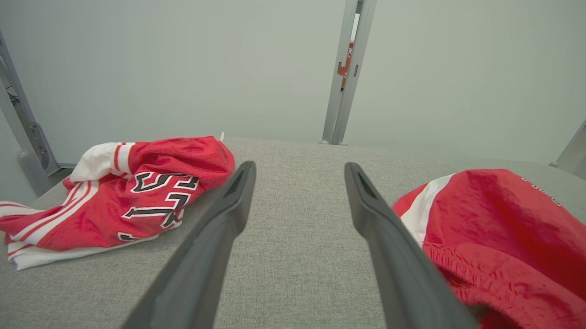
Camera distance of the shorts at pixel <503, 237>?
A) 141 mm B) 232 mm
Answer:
B
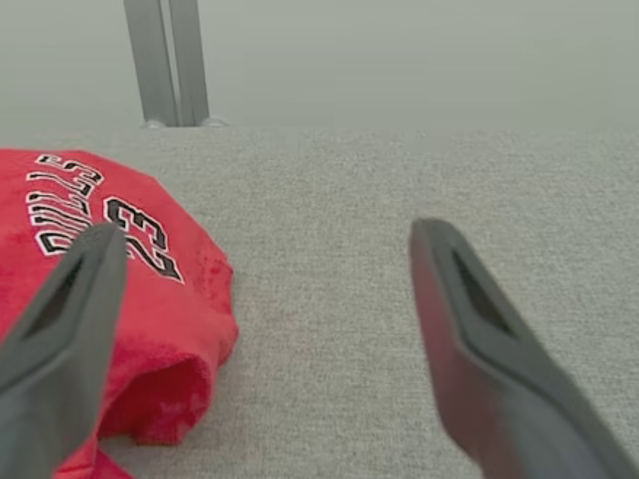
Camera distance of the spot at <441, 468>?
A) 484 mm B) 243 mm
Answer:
B
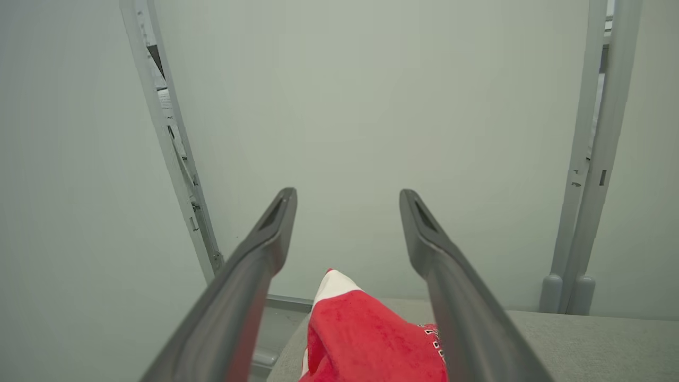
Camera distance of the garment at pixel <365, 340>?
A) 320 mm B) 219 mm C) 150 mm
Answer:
B
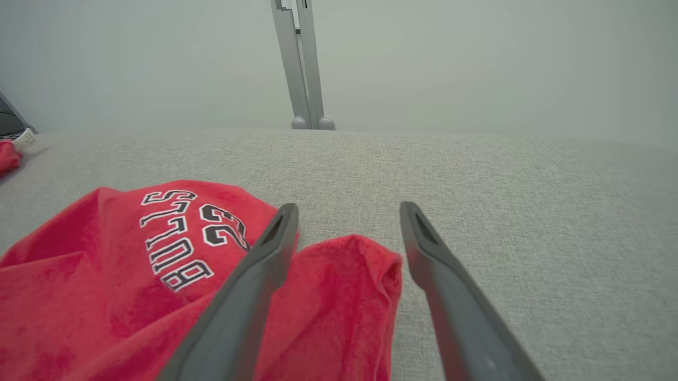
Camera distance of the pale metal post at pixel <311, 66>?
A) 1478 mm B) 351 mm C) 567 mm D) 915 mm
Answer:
C
